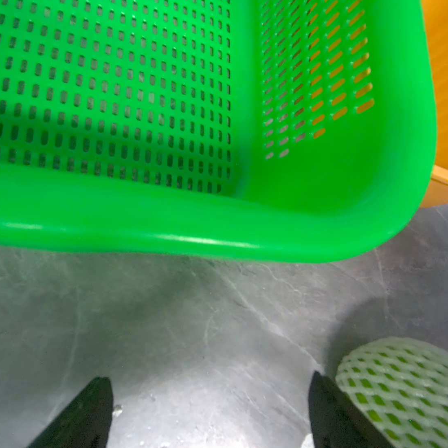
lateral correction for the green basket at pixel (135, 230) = left
